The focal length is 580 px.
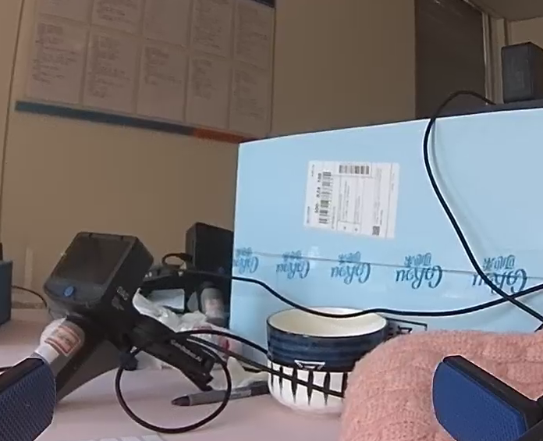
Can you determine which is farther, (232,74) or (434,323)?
(232,74)

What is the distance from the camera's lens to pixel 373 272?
0.579 meters

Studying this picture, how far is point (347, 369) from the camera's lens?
489 millimetres

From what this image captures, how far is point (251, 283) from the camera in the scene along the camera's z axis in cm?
71.6

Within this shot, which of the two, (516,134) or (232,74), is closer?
(516,134)

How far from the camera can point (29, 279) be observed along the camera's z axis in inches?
74.54

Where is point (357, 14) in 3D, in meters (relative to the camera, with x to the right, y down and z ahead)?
(0.476, -1.121, 3.023)

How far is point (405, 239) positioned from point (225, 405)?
0.228m

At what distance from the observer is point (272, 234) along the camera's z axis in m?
0.694

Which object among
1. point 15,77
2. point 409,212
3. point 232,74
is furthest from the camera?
point 232,74

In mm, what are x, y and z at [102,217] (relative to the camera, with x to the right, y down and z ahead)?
(-622, -11, 2090)

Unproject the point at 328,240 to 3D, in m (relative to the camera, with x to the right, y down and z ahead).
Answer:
(0.062, 0.022, 0.625)

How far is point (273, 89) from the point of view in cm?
262.7

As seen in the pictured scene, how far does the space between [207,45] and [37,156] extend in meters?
0.887

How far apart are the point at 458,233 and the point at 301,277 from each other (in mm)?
211

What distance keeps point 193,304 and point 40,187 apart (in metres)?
1.318

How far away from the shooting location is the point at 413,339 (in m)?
0.364

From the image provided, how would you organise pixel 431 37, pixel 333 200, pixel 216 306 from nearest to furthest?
1. pixel 333 200
2. pixel 216 306
3. pixel 431 37

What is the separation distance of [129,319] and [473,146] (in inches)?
13.46

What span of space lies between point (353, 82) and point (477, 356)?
9.176ft

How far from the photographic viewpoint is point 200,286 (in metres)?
0.808

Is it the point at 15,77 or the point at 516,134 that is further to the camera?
the point at 15,77

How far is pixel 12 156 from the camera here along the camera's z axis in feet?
6.065
